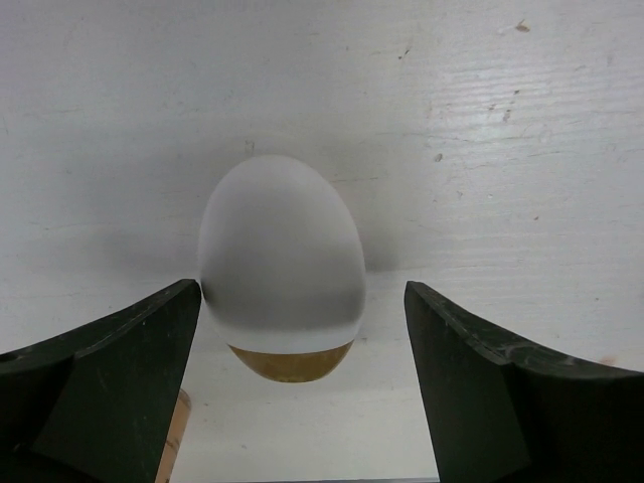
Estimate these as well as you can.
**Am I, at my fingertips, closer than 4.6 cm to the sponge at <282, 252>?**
Yes

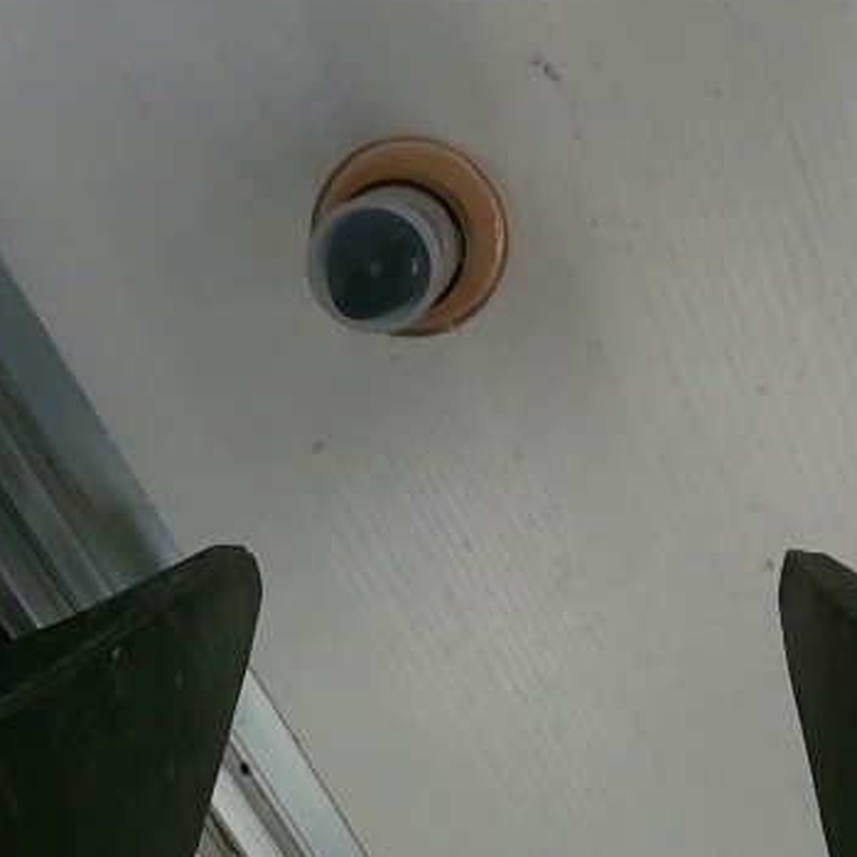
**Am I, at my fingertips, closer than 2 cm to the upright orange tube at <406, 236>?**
No

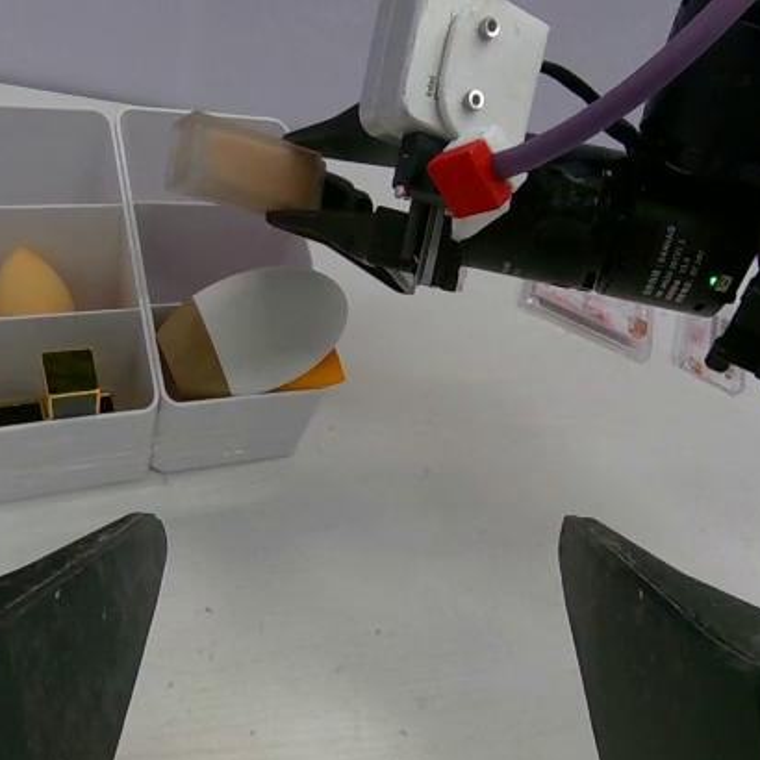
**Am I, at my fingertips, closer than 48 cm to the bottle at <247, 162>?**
Yes

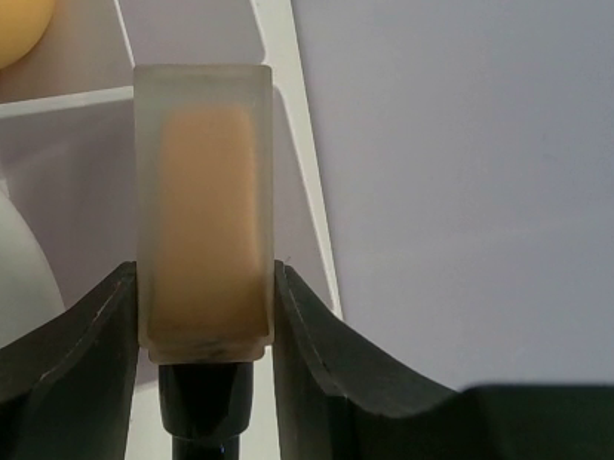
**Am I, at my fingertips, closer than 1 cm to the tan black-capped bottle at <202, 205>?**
No

